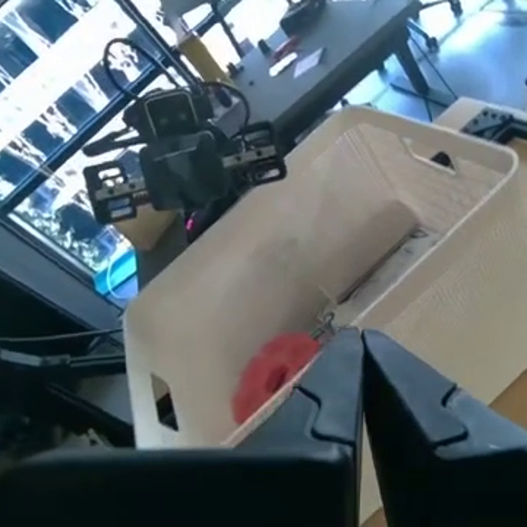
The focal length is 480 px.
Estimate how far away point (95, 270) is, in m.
3.47
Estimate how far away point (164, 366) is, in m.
0.52
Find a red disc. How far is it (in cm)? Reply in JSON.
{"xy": [277, 366], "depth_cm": 54.4}
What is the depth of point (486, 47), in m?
2.68
